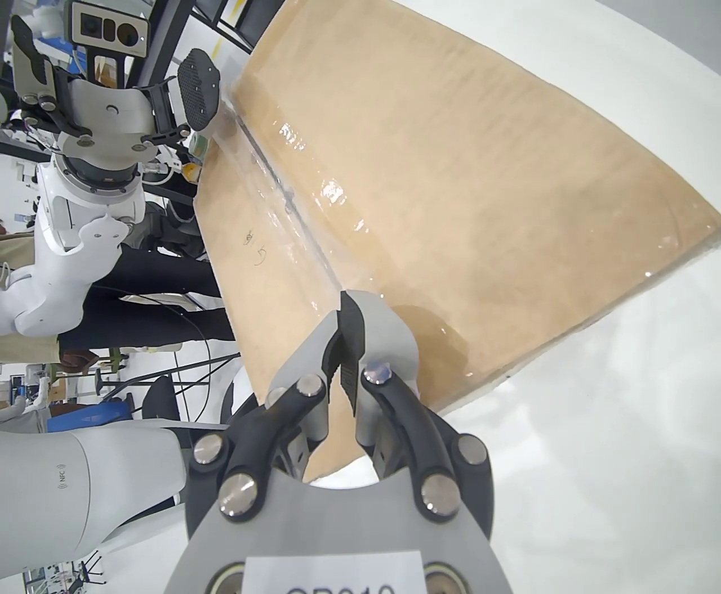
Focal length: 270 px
The camera sees point (451, 70) at a depth of eleven centimetres.
Point (503, 46) is at a depth of twenty-four centimetres.
Point (44, 288) is at a depth of thirty-six centimetres.
Comparing point (179, 269) with point (198, 105), the nearer to the camera is point (198, 105).
Relative to the camera, point (270, 305) sits at a depth of eighteen centimetres.
